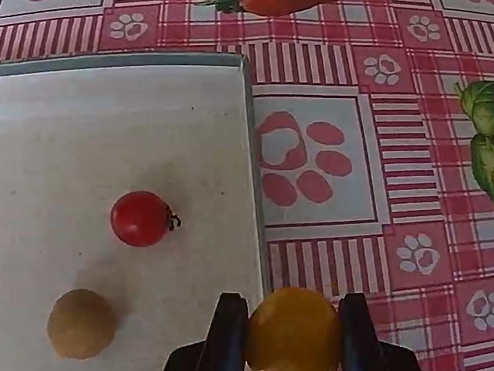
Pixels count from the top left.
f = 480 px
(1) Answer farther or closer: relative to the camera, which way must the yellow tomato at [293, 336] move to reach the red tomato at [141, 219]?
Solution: Farther
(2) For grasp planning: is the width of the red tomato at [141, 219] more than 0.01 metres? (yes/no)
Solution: Yes
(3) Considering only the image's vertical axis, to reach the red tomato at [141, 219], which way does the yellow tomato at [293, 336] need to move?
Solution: Up
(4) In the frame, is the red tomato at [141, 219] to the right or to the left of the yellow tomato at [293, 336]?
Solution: Left
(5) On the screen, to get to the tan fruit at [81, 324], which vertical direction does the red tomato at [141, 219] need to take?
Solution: Down
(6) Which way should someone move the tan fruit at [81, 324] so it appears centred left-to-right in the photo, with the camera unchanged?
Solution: Right
